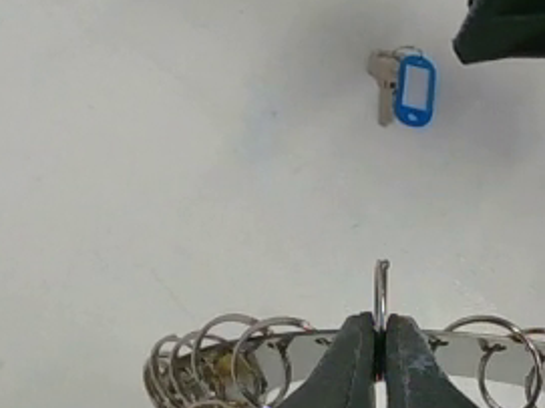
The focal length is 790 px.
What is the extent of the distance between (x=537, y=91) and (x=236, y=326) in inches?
9.21

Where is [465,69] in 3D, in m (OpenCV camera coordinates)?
(0.116, -0.081, 0.465)

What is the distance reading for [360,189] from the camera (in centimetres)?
41.7

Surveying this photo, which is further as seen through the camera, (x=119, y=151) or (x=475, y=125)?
(x=475, y=125)

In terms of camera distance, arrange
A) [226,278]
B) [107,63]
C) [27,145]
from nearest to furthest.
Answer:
[226,278]
[27,145]
[107,63]

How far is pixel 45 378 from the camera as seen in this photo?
0.355 meters

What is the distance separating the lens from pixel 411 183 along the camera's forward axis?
0.421 meters

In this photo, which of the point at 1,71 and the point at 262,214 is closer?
the point at 262,214

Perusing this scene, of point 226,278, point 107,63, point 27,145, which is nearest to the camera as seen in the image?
point 226,278

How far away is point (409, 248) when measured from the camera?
40.2 cm

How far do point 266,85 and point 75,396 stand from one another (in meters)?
0.194

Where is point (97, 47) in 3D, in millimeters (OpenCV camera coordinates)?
(-92, -84, 447)

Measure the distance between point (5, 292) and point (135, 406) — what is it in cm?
8.0

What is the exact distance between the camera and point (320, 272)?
39.1 centimetres

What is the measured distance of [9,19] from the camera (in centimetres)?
45.1

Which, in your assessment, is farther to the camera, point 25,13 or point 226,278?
point 25,13

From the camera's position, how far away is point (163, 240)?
0.393 meters

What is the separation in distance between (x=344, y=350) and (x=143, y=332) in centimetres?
26.0

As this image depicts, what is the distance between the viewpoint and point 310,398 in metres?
0.100

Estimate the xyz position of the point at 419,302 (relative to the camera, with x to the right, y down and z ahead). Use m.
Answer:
(0.073, 0.049, 0.387)

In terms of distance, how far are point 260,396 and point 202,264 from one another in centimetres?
21.3

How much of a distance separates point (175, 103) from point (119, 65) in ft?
0.125

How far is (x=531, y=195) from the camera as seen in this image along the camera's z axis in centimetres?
42.5
